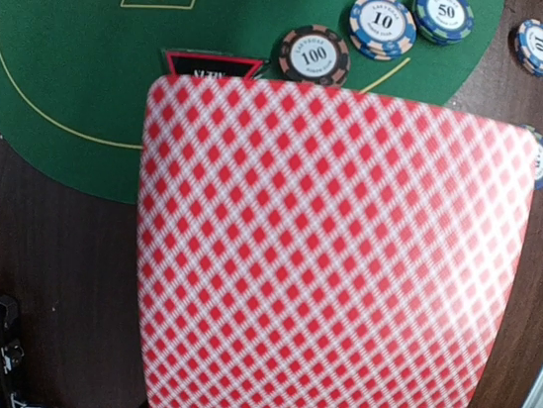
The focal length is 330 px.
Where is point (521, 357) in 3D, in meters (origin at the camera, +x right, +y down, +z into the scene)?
(0.203, 0.124, 0.197)

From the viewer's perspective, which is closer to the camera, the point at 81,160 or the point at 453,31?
the point at 453,31

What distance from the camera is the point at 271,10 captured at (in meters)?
0.185

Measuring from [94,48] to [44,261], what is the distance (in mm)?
160

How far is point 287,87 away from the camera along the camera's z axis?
4.4 cm

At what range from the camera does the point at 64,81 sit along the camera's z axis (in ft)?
0.646

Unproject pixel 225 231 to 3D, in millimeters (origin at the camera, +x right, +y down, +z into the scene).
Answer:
(-7, 4, 48)

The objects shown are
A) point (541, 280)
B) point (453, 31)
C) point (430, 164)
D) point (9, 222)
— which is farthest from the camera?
point (9, 222)

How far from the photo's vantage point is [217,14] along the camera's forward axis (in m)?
0.187

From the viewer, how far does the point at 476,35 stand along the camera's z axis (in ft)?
0.579

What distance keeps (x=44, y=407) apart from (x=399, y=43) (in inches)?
15.78

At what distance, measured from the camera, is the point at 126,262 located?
0.208 m

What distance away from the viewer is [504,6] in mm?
174

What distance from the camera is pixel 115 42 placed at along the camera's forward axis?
0.192 metres

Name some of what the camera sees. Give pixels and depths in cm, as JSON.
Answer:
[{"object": "cards", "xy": [335, 265], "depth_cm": 4.7}]

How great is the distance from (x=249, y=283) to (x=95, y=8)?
0.244m

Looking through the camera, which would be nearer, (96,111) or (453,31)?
(453,31)

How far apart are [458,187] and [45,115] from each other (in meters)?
0.257
